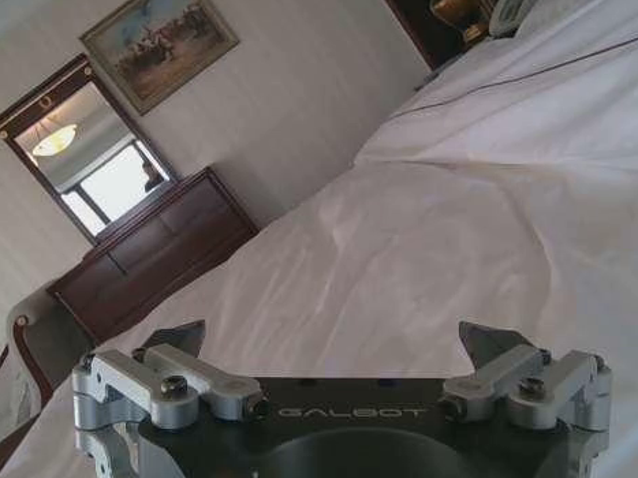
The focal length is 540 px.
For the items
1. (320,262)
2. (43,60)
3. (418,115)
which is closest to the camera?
(320,262)

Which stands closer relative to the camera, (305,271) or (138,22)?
(305,271)

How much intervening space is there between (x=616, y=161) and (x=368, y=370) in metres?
0.332

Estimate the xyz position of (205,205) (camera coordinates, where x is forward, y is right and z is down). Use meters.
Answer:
(2.995, -0.637, -0.190)

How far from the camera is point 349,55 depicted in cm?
342.1

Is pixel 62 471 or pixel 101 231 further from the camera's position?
pixel 101 231

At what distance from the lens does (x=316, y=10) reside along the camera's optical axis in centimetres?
334.8

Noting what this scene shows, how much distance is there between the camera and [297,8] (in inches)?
131.13

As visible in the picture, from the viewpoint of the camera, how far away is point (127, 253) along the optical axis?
2.986 m

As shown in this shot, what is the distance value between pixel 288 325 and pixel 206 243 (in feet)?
7.712

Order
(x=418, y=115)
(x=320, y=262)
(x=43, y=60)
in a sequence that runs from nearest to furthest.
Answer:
(x=320, y=262) → (x=418, y=115) → (x=43, y=60)

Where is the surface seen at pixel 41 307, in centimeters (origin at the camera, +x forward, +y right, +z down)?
(284.2, -148.3, 36.9)

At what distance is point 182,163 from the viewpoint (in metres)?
3.394

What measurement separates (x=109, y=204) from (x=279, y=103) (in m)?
1.256

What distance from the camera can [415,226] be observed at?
76.0 centimetres

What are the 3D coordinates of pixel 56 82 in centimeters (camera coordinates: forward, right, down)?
(313.8, -158.5, -94.6)

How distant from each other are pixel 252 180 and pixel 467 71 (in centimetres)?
258.3

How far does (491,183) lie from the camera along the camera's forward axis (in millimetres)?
783

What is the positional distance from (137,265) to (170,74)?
1.219 metres

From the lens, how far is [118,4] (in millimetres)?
3174

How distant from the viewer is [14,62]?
3.139 meters

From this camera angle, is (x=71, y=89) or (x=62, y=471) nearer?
(x=62, y=471)

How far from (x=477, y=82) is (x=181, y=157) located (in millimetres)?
2740
